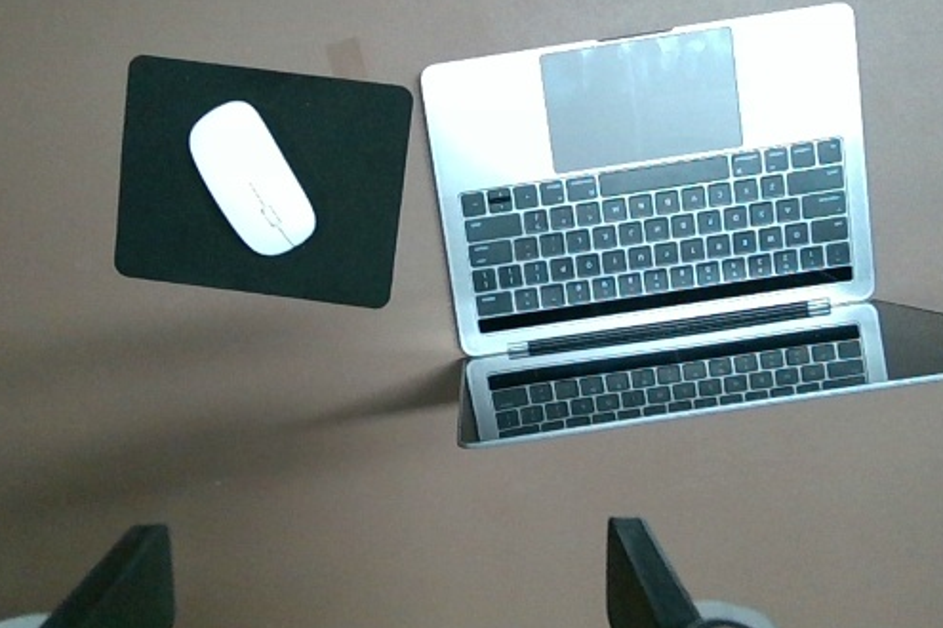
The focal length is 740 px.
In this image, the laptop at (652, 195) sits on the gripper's right.
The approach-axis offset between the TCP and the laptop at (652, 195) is 369 mm.
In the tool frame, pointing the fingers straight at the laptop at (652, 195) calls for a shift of 161 mm right and 76 mm up.
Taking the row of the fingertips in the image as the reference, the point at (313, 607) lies below it.
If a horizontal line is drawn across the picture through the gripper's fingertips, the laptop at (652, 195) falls above it.
